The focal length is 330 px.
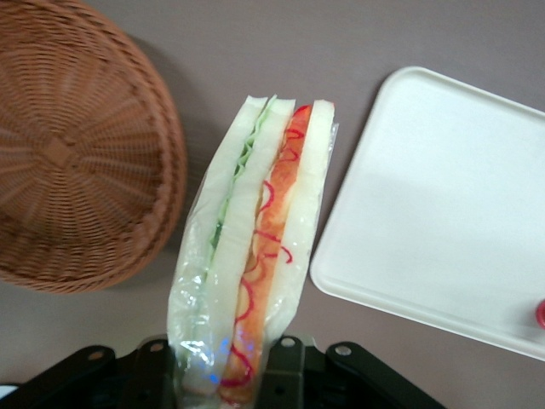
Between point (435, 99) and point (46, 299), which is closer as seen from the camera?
point (435, 99)

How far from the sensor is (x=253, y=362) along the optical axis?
103 millimetres

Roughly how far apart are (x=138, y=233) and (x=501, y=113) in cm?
40.9

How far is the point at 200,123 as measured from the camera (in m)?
0.355

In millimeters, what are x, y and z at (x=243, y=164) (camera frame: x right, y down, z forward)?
(-12, -17, 131)

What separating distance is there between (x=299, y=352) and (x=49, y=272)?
14.42 inches

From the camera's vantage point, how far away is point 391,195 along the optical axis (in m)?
0.370

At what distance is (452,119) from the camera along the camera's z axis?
34.6 centimetres

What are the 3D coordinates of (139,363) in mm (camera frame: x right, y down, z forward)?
(-39, 44, 94)

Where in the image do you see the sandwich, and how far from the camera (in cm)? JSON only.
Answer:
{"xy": [256, 247], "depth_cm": 11.5}

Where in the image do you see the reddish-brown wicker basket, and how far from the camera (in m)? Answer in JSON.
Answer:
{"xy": [71, 161], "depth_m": 0.353}

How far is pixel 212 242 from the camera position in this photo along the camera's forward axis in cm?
11.7

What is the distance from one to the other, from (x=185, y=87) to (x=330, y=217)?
0.211 m

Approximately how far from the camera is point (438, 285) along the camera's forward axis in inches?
15.77

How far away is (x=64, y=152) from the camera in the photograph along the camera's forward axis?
35.0 cm

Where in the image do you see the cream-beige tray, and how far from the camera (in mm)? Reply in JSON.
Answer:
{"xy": [444, 204], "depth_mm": 372}

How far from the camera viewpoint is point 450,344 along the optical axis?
0.425m

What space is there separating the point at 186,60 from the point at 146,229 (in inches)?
7.15

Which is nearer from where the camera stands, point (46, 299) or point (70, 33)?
point (70, 33)

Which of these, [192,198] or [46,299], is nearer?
[192,198]
